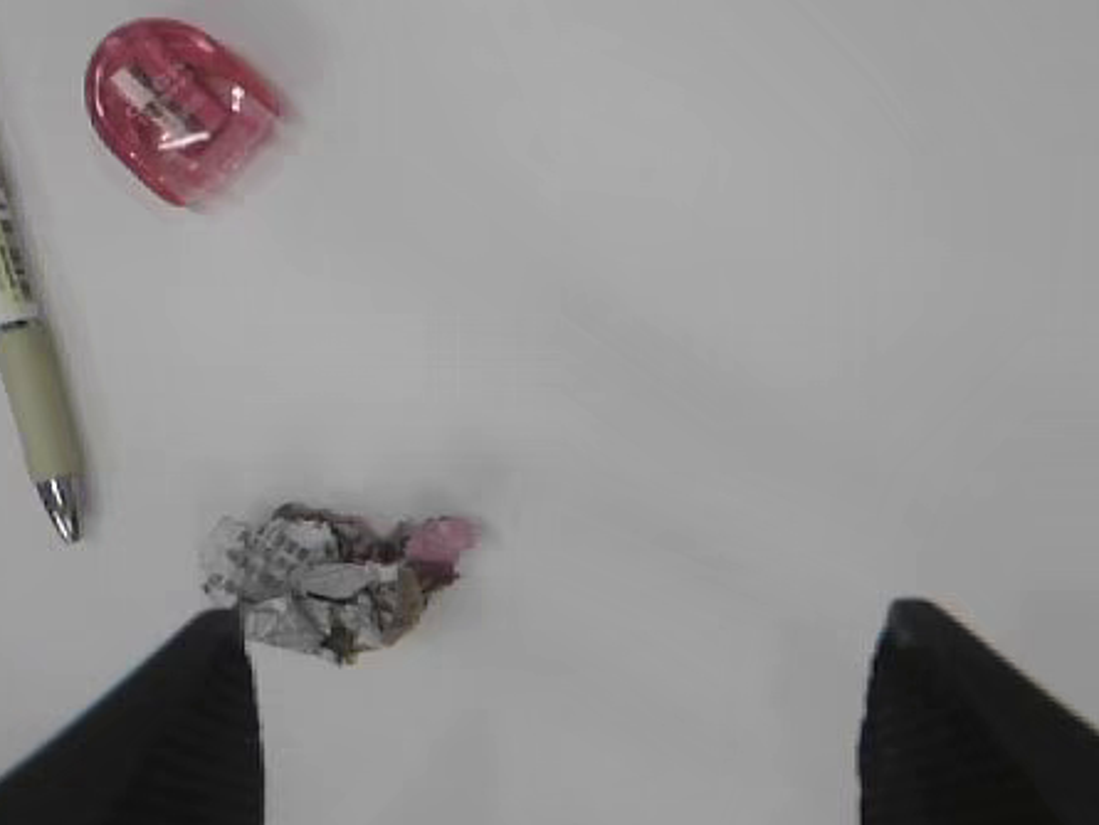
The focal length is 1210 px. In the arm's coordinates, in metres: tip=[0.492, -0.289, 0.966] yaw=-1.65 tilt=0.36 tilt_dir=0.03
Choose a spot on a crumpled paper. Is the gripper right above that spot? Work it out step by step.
Crumpled paper: at (327, 571)
Where the gripper would land: (570, 435)
Offset right in the image ≈ -0.058 m
Offset up in the image ≈ -0.031 m
Image right, in the arm's axes = (cos(yaw), sin(yaw)) = (cos(-1.65), sin(-1.65)) = (-0.079, -0.997)
Image up, in the arm's axes = (-sin(yaw), cos(yaw)) = (0.997, -0.079)
Move = offset right × image right + offset up × image up = -0.058 × (-0.079, -0.997) + (-0.031) × (0.997, -0.079) = (-0.026, 0.060) m
Goal = tip + move = (0.492, -0.289) + (-0.026, 0.060) = (0.466, -0.229) m
Length of the move = √((-0.026)² + 0.060²) = 0.065 m
Lined up (within 0.02 m)? 0.065 ≥ 0.02, so no
